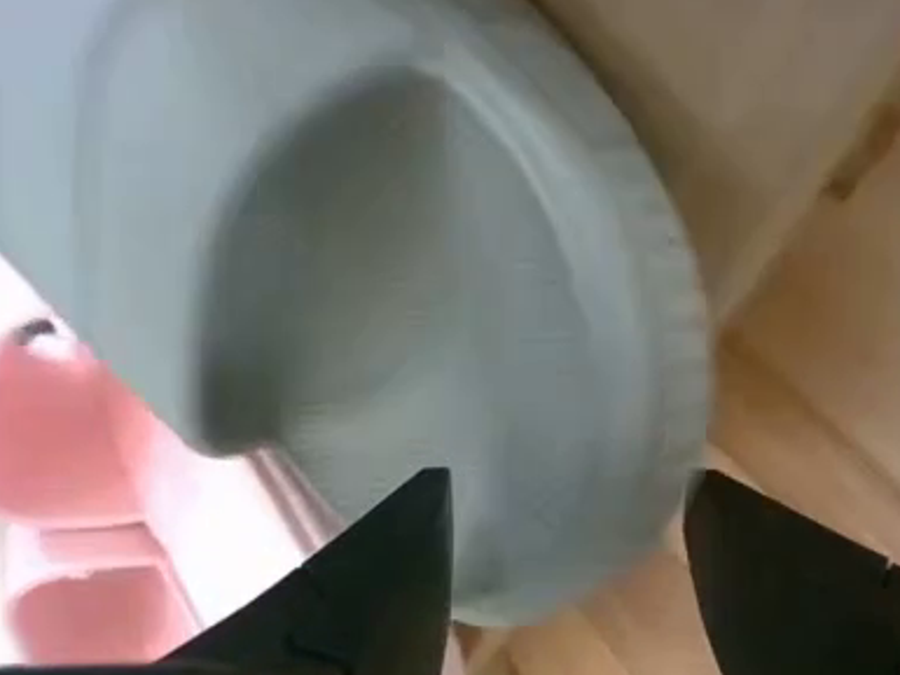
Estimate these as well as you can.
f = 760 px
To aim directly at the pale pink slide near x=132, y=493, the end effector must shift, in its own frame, down.
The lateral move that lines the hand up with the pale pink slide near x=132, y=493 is 12.6 centimeters to the left.
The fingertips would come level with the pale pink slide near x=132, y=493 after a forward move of 10.4 centimeters.
